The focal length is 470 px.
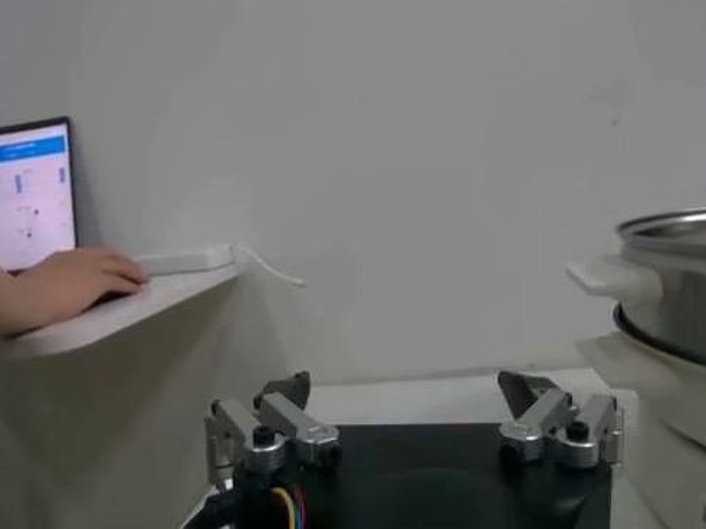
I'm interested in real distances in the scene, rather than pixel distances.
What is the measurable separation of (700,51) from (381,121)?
15.74 inches

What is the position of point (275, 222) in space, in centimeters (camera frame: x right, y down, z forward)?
(-11.3, -6.2, 70.1)

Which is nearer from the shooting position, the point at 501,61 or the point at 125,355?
the point at 501,61

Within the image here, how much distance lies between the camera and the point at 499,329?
662 millimetres

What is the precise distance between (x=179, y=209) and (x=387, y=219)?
318 mm

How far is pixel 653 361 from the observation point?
0.961 ft

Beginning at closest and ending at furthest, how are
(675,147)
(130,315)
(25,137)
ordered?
(130,315) → (675,147) → (25,137)

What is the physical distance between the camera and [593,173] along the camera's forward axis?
1.957 feet

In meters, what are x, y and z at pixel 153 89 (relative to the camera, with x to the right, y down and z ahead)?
(-0.290, -0.254, 0.703)

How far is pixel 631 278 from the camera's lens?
294 millimetres

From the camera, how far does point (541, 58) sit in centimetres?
58.5

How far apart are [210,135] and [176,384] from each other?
0.41 meters

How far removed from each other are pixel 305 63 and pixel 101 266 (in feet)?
1.21

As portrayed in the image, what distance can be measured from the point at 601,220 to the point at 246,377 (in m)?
0.57

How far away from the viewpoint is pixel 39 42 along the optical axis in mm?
728

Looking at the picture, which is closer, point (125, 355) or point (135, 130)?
point (135, 130)

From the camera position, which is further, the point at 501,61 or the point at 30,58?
the point at 30,58

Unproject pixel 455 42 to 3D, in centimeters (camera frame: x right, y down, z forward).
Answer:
(13.2, -28.7, 60.3)

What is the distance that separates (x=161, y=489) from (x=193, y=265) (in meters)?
0.46

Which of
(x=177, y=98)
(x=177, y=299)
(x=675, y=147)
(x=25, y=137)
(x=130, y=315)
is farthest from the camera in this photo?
(x=25, y=137)

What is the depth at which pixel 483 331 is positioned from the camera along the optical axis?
667 mm

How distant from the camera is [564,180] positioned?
606 millimetres

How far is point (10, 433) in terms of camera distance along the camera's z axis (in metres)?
0.89
